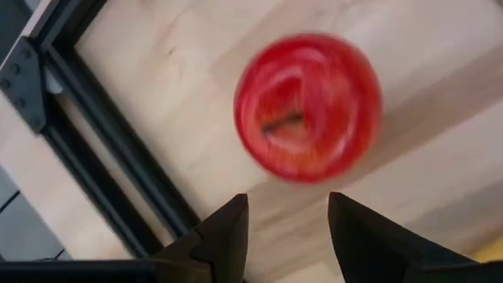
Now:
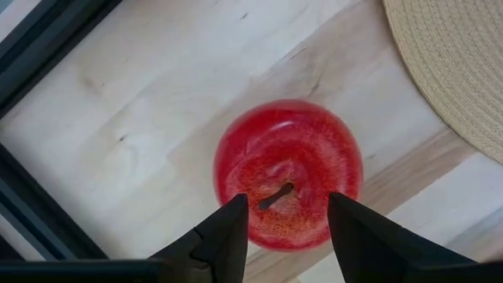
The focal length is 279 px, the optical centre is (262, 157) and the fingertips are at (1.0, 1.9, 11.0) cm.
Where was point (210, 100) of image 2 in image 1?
[248, 12]
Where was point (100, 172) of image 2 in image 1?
[154, 83]
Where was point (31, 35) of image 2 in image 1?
out of view
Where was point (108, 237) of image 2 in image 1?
[161, 147]
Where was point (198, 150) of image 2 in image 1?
[235, 62]
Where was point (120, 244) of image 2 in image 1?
[171, 155]
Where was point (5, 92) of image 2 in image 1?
[82, 8]
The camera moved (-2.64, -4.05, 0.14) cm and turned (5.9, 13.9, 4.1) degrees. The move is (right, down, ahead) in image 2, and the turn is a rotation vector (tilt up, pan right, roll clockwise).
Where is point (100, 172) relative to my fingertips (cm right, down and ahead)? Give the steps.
In image 1: (154, 83)
Lens distortion: small
With the camera's turn undone = (154, 83) rotated by (-5.9, -13.9, -4.1) degrees = (65, 116)
Disparity in y = 116 - 172 = -56 px
Pixels from centre = 116 - 157 = -41 px
Depth = (focal length * move down - pixels from centre * move ahead) / disparity = (279 * (-4.05) - (-41) * 0.14) / (-56) = (-1129.95 - (-5.74)) / (-56) = -1124.21 / (-56) = 20.1 cm
Right of the camera = (x - centre x) * depth / focal length = (100 - 262) * 20.1 / 279 = -11.7 cm
Down from the camera = (y - centre y) * depth / focal length = (172 - 157) * 20.1 / 279 = 1.1 cm
From the fingertips = (right, down, depth) - fingertips = (-11.7, 1.1, 20.1) - (1.0, 1.9, 11.0) = (-12.7, -0.8, 9.1) cm
Is that point where the fingertips would close? no
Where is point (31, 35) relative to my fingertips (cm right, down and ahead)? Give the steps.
In image 1: out of view, so can't triangulate
Depth by eye ~ 17.8 cm
Right of the camera ~ -14.9 cm
Down from the camera ~ -7.9 cm
From the fingertips = (right, down, depth) - fingertips = (-14.9, -7.9, 17.8) - (1.0, 1.9, 11.0) = (-15.9, -9.8, 6.8) cm
Is that point where the fingertips would close? no
